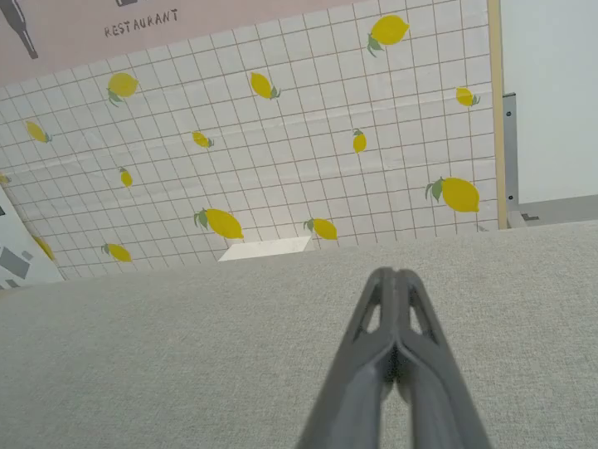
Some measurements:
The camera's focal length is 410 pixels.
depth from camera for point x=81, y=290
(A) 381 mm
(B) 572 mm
B
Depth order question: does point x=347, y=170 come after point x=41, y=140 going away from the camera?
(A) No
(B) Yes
A
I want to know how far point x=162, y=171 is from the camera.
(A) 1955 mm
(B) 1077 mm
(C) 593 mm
B
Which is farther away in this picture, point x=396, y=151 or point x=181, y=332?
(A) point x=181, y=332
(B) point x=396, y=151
B
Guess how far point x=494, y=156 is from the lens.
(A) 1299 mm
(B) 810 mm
B
